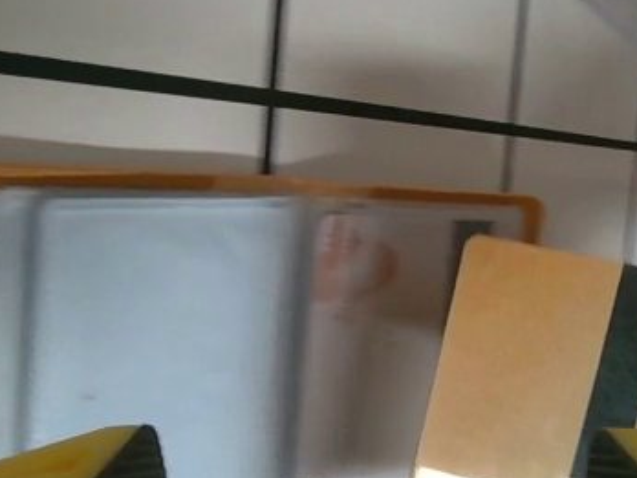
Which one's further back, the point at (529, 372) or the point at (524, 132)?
The point at (524, 132).
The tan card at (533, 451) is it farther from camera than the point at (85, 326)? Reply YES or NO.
YES.
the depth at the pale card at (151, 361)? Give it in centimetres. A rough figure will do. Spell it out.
Fourteen centimetres.
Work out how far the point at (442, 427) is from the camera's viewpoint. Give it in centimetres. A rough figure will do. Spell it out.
Fifteen centimetres.
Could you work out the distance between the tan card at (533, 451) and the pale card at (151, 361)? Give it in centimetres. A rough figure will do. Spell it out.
Eight centimetres.
